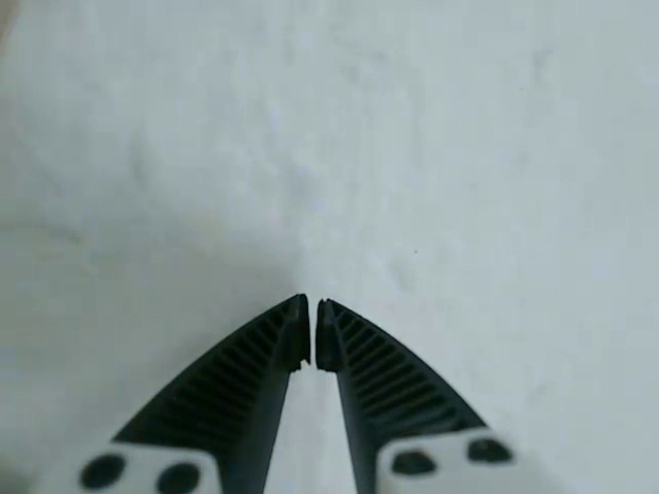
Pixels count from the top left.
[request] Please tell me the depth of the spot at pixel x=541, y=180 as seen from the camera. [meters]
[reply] about 0.143 m
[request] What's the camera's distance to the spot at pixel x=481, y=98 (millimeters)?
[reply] about 134 mm
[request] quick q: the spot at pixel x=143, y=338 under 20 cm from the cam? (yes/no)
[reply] yes
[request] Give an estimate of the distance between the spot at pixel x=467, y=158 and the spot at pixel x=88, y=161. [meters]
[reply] about 0.100 m
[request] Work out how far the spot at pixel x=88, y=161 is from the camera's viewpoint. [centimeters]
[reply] about 11.0 cm
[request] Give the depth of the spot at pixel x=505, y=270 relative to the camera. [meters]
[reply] about 0.144 m
